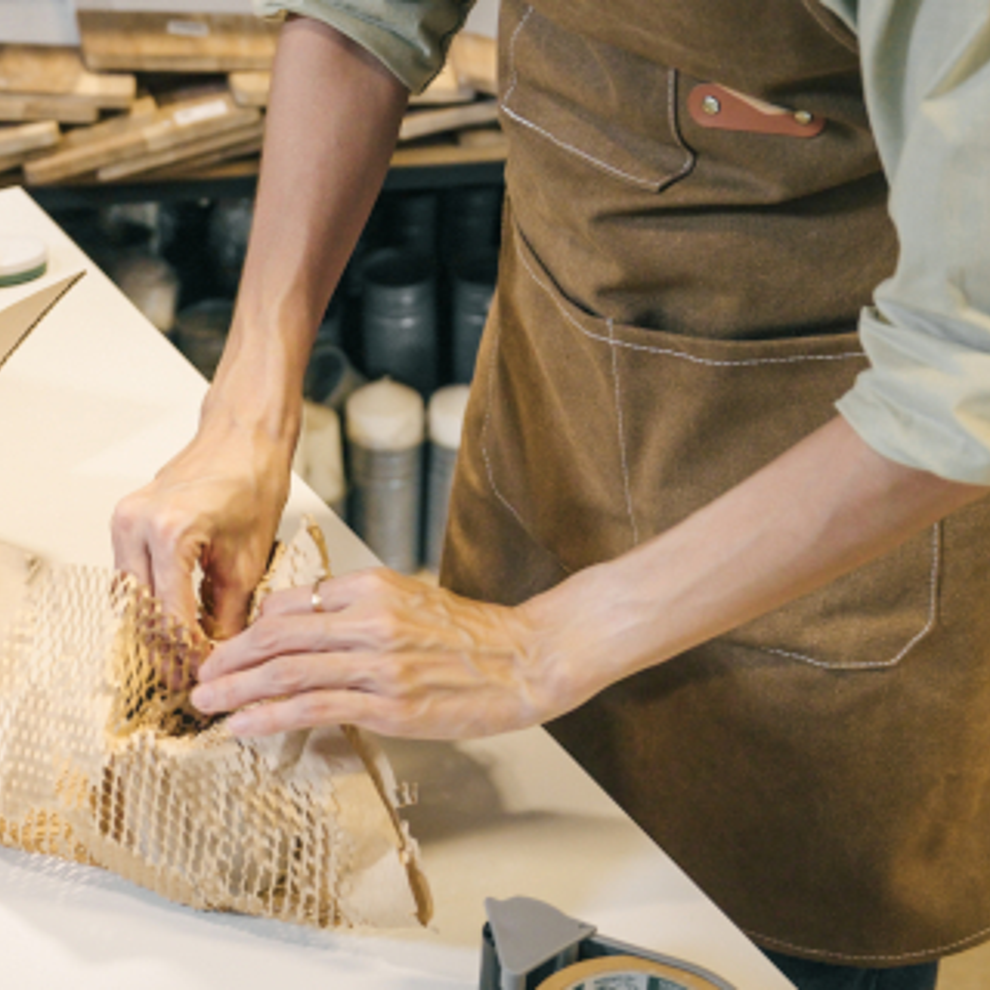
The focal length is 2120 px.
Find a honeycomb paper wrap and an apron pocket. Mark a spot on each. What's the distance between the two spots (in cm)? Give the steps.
Honeycomb paper wrap: pixel (150, 759), depth ≈ 93.8 cm
Apron pocket: pixel (722, 447), depth ≈ 104.9 cm
Offset in the image plane ≈ 31.3 cm
Depth offset = 104.9 - 93.8 = 11.1 cm
Total distance = √(offset in the image plane² + depth offset²) = √(31.3² + 11.1²) = 33.2 cm
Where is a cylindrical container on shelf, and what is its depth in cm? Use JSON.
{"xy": [388, 471], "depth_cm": 197.7}
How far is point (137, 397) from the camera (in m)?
1.27
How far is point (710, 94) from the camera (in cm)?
98.1
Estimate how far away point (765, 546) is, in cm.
91.8
